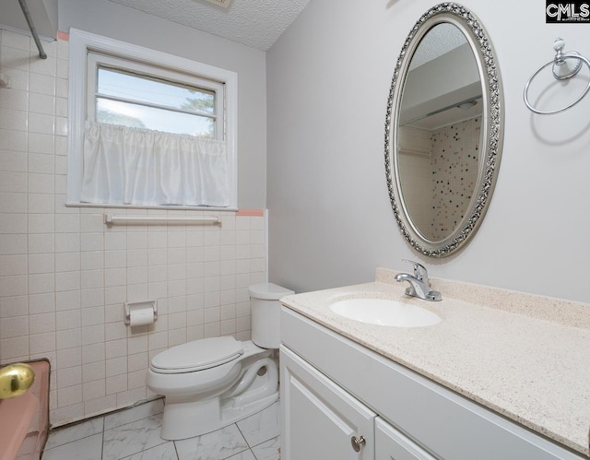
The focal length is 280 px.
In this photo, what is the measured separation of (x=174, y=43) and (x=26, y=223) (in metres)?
1.44

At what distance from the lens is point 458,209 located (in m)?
0.98

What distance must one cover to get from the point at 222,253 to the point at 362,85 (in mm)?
1417

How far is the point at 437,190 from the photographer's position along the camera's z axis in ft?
3.46

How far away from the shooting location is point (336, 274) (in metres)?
1.53

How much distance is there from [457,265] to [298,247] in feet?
3.38

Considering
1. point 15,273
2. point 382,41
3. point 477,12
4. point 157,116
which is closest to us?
point 477,12

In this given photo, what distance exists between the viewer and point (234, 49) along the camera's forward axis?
211 centimetres

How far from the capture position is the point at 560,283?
75 centimetres

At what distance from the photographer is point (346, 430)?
73 cm

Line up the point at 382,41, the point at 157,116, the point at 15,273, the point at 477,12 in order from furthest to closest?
the point at 157,116, the point at 15,273, the point at 382,41, the point at 477,12

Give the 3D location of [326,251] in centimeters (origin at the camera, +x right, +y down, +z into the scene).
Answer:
(18, 12, 159)

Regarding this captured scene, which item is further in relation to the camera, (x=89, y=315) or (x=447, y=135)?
(x=89, y=315)

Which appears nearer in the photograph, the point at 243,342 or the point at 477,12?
the point at 477,12

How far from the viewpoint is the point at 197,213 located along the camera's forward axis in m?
1.97

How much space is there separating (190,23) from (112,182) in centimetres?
120

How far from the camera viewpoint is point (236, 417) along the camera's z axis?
64.1 inches

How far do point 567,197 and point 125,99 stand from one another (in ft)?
7.37

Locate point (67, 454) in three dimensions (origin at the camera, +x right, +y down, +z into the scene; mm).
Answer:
(-1136, 1120, 1400)

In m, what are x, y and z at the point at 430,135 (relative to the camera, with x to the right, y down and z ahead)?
(0.52, -0.37, 1.08)

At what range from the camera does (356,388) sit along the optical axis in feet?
2.27

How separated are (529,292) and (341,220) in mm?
828

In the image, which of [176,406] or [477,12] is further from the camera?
[176,406]
